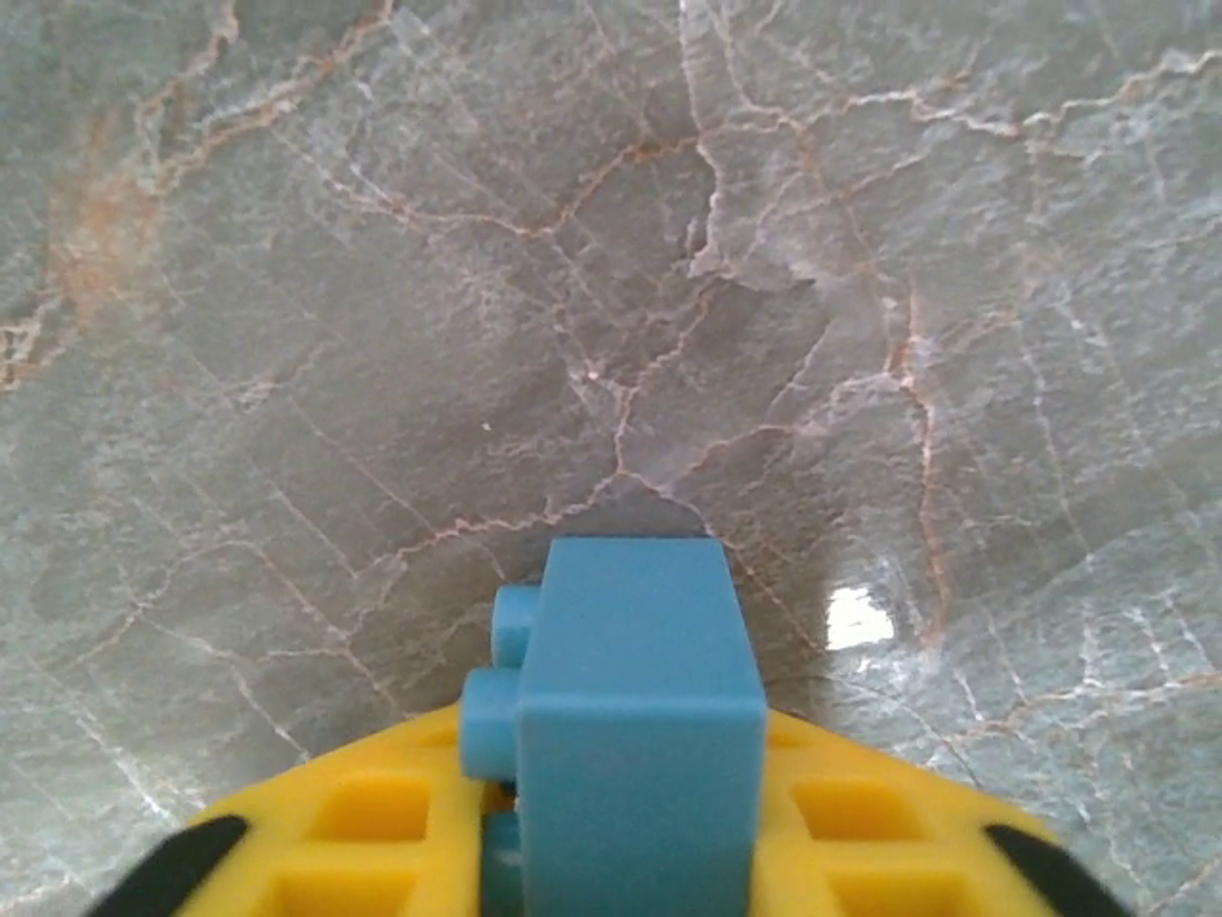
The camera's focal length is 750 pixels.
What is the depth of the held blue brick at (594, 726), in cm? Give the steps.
Physical size ≈ 2.6 cm
Endpoints: (461, 726), (766, 726)
Size in pixels = 766 - 461 = 305 px
Depth = focal length × physical size / size in pixels = 750 × 2.6 / 305 = 6.4 cm
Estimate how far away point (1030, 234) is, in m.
0.08
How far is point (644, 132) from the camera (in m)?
0.07
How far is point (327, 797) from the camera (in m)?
0.07
